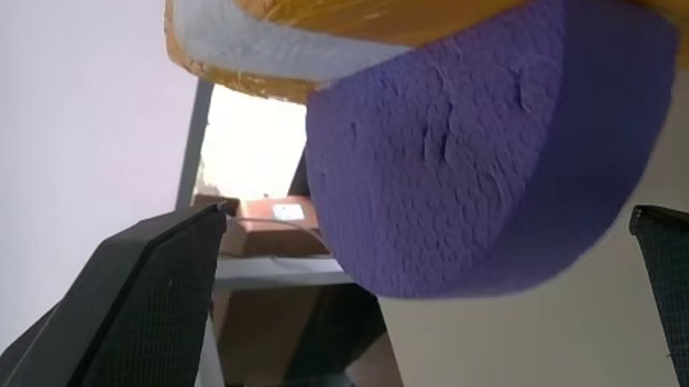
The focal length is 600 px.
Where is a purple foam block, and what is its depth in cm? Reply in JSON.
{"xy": [489, 169], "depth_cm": 9.5}
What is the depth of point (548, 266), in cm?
10.2
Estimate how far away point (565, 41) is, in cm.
8.0
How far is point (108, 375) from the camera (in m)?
0.062
